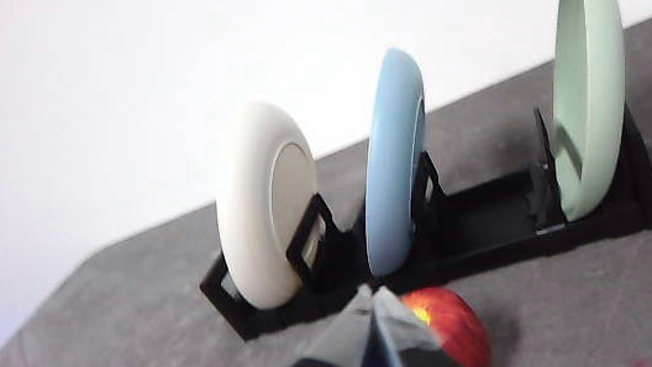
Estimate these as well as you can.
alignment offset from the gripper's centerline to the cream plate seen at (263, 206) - 9 centimetres to the left and 10 centimetres down.
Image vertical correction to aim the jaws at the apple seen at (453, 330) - Down.
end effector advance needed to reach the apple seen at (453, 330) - 17 centimetres.
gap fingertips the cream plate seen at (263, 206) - 34 centimetres.
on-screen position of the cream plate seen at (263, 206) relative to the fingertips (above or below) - Above.
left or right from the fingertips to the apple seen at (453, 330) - Right.
